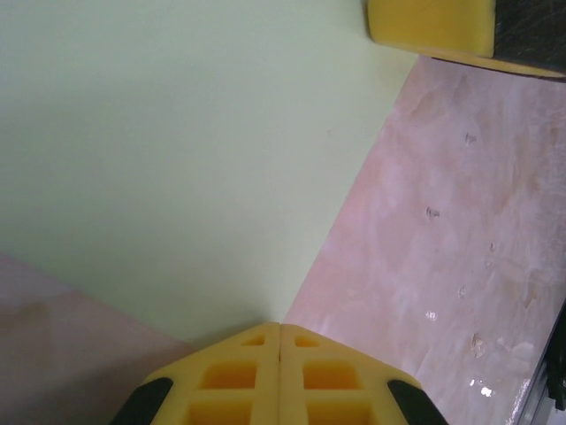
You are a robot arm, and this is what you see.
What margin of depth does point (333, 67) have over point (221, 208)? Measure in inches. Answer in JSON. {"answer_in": 0.9}
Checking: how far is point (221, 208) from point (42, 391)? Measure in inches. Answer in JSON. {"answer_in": 2.0}
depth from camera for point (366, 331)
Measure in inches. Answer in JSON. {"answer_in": 5.0}
